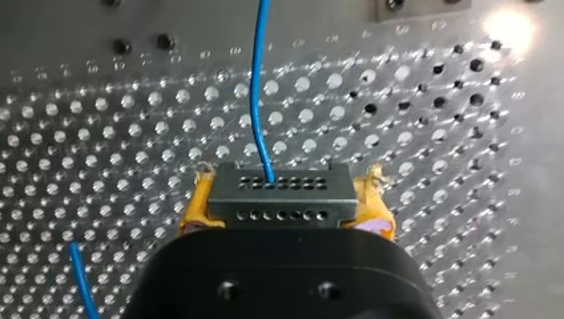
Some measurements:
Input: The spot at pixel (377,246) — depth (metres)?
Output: 0.081
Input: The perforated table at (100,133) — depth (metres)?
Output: 0.284
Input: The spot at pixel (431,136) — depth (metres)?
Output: 0.246
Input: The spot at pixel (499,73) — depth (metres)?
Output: 0.229
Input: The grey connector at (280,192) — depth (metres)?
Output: 0.114
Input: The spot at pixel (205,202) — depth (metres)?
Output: 0.118
